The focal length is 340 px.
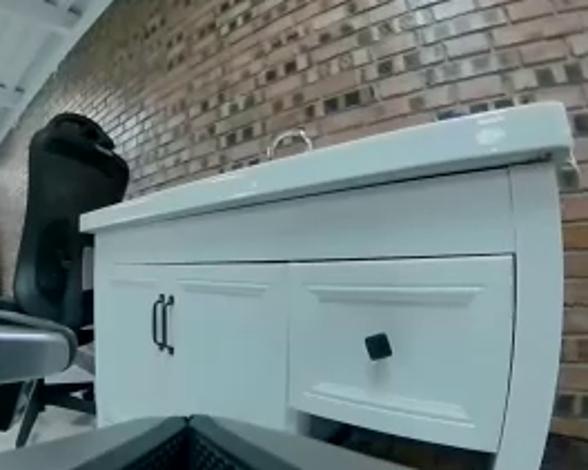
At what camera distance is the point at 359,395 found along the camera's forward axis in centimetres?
43.3

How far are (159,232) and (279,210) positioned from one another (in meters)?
0.306

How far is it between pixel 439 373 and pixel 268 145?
0.873 m

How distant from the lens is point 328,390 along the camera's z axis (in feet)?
1.500

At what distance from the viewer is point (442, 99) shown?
823mm

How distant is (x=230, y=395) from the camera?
0.550m

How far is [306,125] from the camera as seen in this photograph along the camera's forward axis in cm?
102.0

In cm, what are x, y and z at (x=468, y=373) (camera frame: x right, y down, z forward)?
(20.4, 15.0, 36.7)

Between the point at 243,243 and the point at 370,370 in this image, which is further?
the point at 243,243

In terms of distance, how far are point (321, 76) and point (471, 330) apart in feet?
2.803

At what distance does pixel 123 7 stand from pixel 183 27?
764 millimetres

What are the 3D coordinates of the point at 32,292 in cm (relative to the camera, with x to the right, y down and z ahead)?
(-77.4, 17.5, 79.2)

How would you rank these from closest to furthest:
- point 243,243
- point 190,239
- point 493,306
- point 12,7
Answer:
point 493,306 → point 243,243 → point 190,239 → point 12,7

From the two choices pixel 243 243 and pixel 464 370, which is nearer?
pixel 464 370

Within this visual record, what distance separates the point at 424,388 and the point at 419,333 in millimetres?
68

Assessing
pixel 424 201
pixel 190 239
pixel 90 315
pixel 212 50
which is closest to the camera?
pixel 424 201

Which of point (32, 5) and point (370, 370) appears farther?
point (32, 5)

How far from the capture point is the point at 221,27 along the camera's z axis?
1217 mm

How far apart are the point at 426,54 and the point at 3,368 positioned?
1.023 m

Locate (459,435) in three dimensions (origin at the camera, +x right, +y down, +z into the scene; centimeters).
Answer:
(20.7, 22.7, 36.4)

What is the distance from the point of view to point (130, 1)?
63.79 inches

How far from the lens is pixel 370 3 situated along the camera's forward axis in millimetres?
909

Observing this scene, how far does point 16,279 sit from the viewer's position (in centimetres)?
77.3
